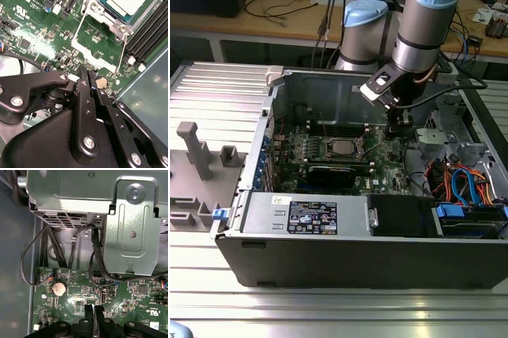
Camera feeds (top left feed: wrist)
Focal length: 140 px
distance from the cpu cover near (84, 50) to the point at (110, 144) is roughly 14.1 centimetres
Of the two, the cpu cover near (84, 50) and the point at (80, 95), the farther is the cpu cover near (84, 50).
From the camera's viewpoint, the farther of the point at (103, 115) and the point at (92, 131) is the point at (103, 115).
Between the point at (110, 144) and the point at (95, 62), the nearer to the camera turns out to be the point at (110, 144).
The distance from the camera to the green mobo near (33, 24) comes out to 16.9 centimetres.
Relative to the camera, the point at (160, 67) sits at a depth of 19.2 centimetres.
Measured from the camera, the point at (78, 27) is 17.6 centimetres away.
